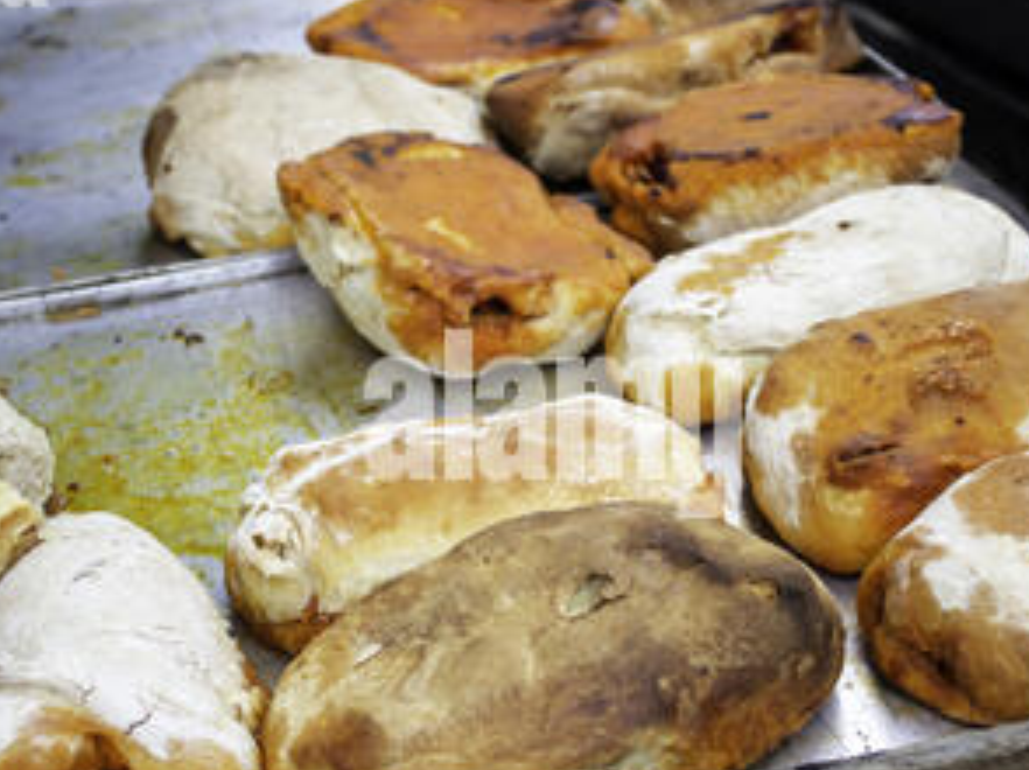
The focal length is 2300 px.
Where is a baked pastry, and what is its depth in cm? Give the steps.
Position in the image: (551, 680)
Endpoints: (271, 757), (831, 603)
Span in pixels = sqrt((831 - 271)^2 + (757 - 603)^2) = 581 px
Actual span: about 16.0 cm
Distance = focal length * actual span / span in pixels = 2300 * 16.0 / 581 = 63.3 cm
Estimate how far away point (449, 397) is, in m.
0.83
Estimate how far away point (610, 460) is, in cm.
72.6
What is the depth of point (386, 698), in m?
0.63
